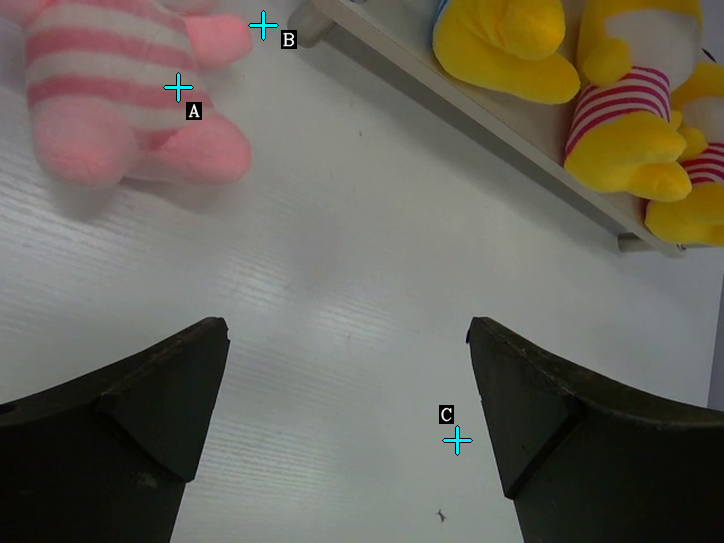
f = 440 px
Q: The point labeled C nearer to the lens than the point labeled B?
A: no
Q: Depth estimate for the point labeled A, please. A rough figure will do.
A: 8 inches
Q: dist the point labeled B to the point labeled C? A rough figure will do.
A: 14 inches
